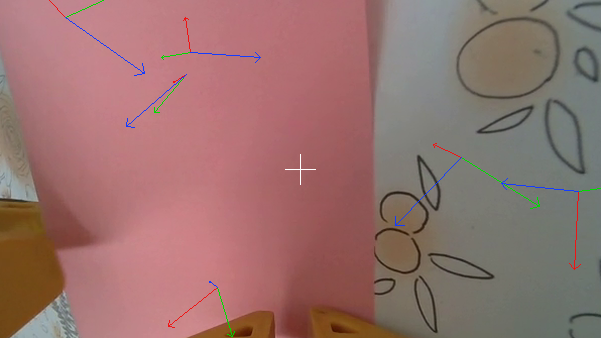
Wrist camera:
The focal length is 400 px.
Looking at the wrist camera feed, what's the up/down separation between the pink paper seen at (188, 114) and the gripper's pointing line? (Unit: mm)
46 millimeters up in the tool frame.
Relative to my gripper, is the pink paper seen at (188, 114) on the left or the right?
Hmm, left.
